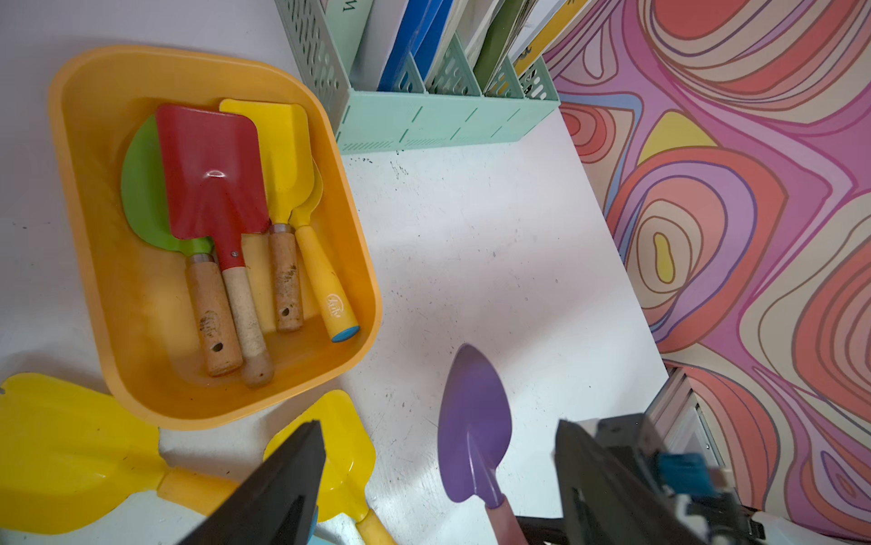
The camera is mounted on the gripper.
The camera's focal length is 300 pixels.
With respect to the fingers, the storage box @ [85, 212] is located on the left.
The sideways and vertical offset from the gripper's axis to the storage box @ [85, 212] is 8.2 in left and 1.3 in up.
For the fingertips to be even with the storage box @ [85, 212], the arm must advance 4.4 in.
